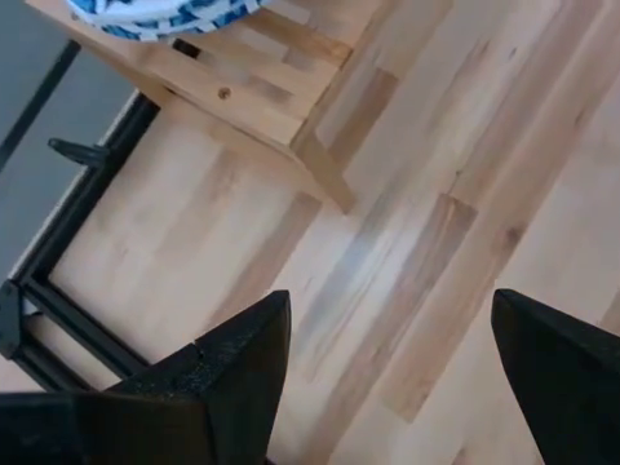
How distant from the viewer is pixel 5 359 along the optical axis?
44.3 cm

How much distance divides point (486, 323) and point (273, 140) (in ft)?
0.77

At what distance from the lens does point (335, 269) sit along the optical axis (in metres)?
0.39

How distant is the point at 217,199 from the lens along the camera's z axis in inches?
17.23

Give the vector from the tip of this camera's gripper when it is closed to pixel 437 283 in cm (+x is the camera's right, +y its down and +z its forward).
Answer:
(9.1, 2.5, 25.4)

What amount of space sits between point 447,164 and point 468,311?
5.38 inches

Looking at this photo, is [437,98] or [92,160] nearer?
[437,98]

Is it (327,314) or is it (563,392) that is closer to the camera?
(563,392)

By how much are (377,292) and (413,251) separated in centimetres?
5.0

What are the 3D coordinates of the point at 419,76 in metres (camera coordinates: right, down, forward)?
(0.109, -0.155, 0.409)

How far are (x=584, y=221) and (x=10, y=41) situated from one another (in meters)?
2.18

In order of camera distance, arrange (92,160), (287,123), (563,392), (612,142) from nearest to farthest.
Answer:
(563,392)
(287,123)
(612,142)
(92,160)

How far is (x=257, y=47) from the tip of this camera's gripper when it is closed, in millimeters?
213

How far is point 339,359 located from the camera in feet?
1.22

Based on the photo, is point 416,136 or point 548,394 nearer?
point 548,394

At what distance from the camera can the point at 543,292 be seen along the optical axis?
335 millimetres

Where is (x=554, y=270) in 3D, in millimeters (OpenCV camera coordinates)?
(209, 33, 336)

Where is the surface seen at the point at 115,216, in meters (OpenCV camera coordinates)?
(-0.205, -0.017, 0.467)

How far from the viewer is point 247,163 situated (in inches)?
17.23

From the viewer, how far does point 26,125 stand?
1679 mm

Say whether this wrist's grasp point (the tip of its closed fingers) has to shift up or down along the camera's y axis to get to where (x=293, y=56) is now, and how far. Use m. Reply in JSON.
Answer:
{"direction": "up", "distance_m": 0.126}

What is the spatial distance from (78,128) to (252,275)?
149.5 centimetres

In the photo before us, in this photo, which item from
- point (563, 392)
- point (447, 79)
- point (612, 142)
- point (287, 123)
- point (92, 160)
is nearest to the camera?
point (563, 392)

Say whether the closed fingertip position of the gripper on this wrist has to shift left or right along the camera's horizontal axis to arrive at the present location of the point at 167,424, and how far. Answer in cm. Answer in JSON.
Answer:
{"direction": "left", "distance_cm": 3.9}

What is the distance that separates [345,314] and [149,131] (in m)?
0.30

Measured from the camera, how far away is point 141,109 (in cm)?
47.9

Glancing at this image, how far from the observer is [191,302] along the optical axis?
0.42 meters
